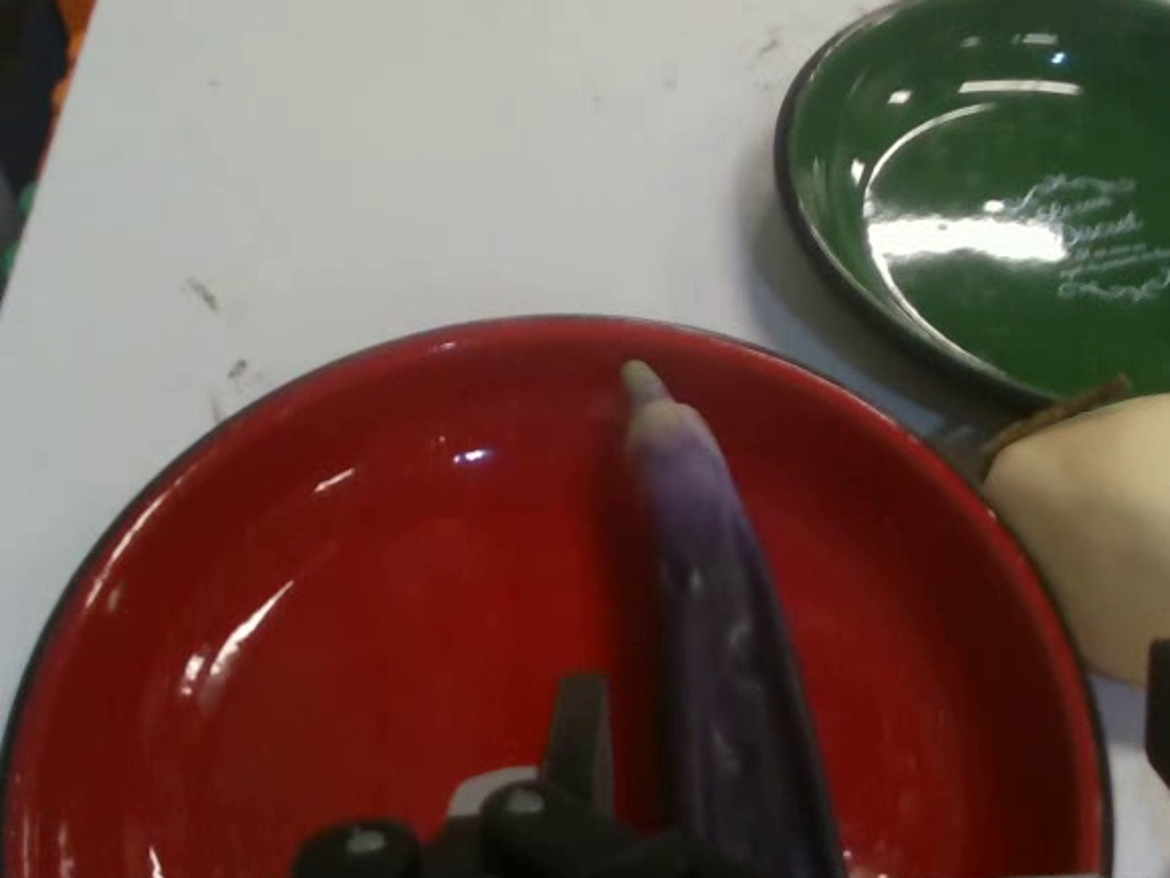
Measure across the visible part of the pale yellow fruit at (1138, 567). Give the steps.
Actual span ~ 7.4 cm
Edge pixels: (1138, 398), (1138, 687)
Span in pixels = 687 - 398 = 289 px
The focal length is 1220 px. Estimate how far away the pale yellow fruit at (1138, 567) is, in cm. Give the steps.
Distance from the camera = focal length * actual span / span in pixels = 1220 * 7.4 / 289 = 31.2 cm
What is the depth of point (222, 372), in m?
0.376
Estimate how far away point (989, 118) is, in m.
0.464
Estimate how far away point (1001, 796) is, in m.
0.293
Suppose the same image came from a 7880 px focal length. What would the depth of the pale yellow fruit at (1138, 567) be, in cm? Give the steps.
Distance from the camera = focal length * actual span / span in pixels = 7880 * 7.4 / 289 = 201.8 cm
